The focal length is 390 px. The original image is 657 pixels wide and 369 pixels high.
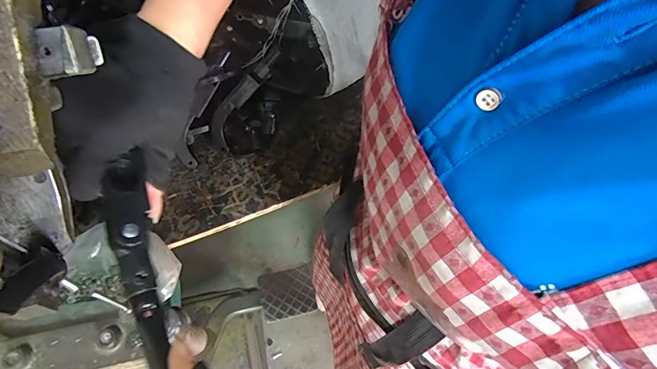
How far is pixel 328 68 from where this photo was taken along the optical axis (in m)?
0.58

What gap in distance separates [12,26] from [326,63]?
452 mm

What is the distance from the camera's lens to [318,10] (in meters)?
0.55

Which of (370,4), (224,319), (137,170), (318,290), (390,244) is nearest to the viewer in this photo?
(390,244)

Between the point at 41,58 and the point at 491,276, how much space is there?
8.55 inches

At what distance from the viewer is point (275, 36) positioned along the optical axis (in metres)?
0.57

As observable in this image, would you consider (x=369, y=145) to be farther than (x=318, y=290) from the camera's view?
No

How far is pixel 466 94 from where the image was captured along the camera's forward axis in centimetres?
18.1

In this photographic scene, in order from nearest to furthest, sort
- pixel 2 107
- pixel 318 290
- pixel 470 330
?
pixel 2 107
pixel 470 330
pixel 318 290

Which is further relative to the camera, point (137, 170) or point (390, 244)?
point (137, 170)

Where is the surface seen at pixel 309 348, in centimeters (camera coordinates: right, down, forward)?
(-5.8, 49.4, 117.8)

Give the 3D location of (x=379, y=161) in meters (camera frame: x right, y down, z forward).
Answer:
(0.031, -0.014, 0.235)

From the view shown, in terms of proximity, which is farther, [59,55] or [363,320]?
[363,320]

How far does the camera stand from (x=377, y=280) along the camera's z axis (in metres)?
0.37

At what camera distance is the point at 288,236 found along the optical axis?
131.8cm

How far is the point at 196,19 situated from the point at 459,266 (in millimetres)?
240

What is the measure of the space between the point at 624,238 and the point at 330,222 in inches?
11.12

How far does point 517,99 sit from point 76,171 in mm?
247

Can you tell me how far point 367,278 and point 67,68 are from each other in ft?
0.98

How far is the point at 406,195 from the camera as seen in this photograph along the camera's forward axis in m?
0.21

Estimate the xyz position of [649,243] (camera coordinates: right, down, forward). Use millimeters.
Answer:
(109, 20, 133)

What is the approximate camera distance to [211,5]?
29.0 cm

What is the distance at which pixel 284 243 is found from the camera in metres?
1.32
